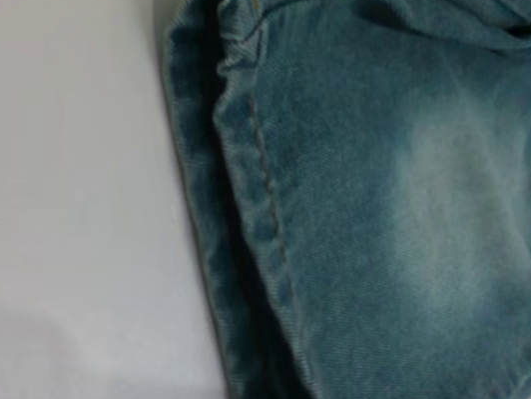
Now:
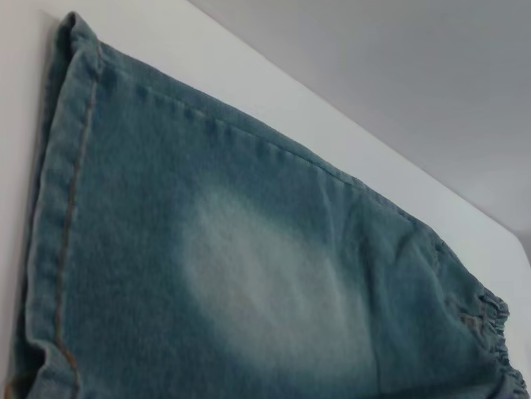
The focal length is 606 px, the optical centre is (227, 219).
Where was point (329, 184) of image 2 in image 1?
out of view
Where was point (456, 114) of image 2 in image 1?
out of view
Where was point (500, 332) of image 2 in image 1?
out of view
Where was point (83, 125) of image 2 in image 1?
out of view
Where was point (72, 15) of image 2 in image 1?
out of view
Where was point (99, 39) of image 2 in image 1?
out of view
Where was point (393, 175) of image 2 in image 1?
out of view
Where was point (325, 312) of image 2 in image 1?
out of view
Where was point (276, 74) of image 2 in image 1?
out of view
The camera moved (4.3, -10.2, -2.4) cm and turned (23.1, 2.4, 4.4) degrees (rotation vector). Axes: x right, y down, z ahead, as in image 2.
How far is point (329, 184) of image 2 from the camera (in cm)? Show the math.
Same point in image 1: out of view, so can't triangulate
Estimated depth ≈ 45.0 cm
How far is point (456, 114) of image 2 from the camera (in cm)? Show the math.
Same point in image 1: out of view, so can't triangulate
Estimated depth ≈ 53.4 cm
